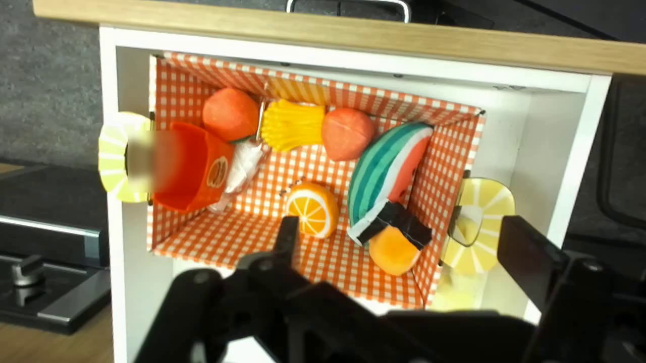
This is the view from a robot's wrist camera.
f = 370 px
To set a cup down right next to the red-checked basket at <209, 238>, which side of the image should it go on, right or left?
left

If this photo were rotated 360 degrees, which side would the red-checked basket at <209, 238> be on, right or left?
left

